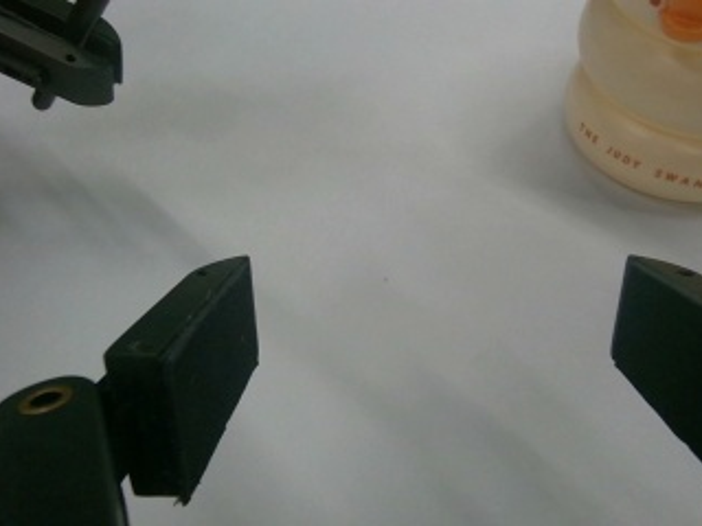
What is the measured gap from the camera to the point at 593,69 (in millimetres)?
176

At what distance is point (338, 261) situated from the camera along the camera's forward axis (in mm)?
206

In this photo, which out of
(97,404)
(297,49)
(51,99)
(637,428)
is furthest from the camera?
(297,49)

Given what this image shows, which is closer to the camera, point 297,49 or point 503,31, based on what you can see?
point 503,31

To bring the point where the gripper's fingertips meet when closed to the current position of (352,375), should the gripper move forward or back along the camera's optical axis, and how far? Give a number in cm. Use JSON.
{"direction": "forward", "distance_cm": 6.4}

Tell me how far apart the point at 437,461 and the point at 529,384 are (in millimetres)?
41

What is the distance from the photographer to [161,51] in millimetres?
334

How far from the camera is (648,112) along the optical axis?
0.16m

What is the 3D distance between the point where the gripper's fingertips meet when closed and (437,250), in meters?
0.09

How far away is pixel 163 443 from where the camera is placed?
0.07m

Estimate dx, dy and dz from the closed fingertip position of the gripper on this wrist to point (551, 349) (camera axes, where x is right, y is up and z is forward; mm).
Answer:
(54, -25, 54)

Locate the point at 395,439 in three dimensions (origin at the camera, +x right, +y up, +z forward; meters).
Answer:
(0.015, -0.060, 0.160)

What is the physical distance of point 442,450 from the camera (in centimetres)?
15.5

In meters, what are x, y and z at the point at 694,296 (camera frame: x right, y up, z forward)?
(0.057, -0.006, 0.074)

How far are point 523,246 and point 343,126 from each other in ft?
0.39

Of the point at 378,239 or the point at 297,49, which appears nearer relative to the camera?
the point at 378,239

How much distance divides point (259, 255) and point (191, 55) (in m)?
0.18

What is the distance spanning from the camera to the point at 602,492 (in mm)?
138

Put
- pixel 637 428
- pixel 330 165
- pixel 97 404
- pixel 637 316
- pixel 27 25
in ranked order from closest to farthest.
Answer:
pixel 97 404, pixel 637 316, pixel 637 428, pixel 27 25, pixel 330 165

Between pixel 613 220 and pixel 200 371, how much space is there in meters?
0.18

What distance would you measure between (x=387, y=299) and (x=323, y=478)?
2.74 inches

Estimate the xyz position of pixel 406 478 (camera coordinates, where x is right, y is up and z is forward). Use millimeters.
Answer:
(18, -70, 152)

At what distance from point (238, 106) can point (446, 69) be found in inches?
4.80

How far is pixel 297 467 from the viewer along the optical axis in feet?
0.53

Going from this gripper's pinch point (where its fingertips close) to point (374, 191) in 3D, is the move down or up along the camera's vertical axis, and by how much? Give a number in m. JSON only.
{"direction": "up", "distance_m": 0.040}

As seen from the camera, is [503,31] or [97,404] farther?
[503,31]

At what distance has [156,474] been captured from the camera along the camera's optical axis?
0.231 feet
